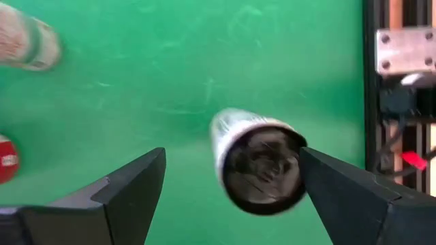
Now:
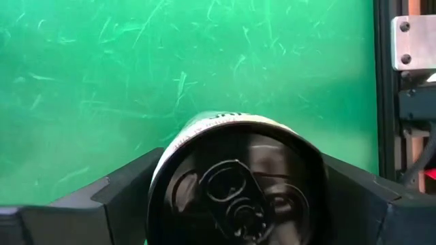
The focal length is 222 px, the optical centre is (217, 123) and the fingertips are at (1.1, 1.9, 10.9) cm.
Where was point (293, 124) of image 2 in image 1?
[295, 116]
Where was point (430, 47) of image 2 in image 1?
[406, 55]
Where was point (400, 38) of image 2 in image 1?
[382, 48]
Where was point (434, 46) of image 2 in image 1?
[409, 55]
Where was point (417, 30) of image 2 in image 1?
[396, 41]
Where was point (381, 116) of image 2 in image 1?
[366, 109]
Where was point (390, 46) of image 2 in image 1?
[373, 53]
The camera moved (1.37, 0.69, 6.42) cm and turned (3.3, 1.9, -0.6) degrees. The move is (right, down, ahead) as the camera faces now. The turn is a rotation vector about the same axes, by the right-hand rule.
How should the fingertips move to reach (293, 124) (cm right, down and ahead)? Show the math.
Same point in image 1: (295, 116)
Lens distortion: small
Corrected for the turn = (295, 116) rotated by (-3.3, -1.9, 0.6) degrees = (287, 130)
Disparity in x = 287 - 293 = -6 px, too small to triangulate
Depth by eye ≈ 23.4 cm
Right of the camera = (x - centre x) * depth / focal length = (293 - 217) * 23.4 / 222 = 8.0 cm
Down from the camera = (y - centre y) * depth / focal length = (124 - 123) * 23.4 / 222 = 0.1 cm
From the fingertips = (right, down, depth) - fingertips = (8.0, 0.1, 23.4) - (1.1, 1.9, 10.9) = (6.9, -1.8, 12.5) cm
Between the fingers? no
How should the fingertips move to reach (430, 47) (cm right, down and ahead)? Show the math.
Same point in image 1: (406, 55)
Lens distortion: small
Corrected for the turn = (406, 55) rotated by (-3.3, -1.9, 0.6) degrees = (392, 72)
Disparity in x = 392 - 430 = -38 px
Pixels from centre = 392 - 217 = 175 px
Depth = (focal length * move right - pixels from centre * move ahead) / disparity = (222 * 1.37 - 175 * 6.42) / (-38) = (304.14 - 1123.5) / (-38) = -819.36 / (-38) = 21.6 cm
Right of the camera ≈ 21.0 cm
Down from the camera ≈ -7.4 cm
From the fingertips = (right, down, depth) - fingertips = (21.0, -7.4, 21.6) - (1.1, 1.9, 10.9) = (19.9, -9.3, 10.7) cm
Between the fingers? no
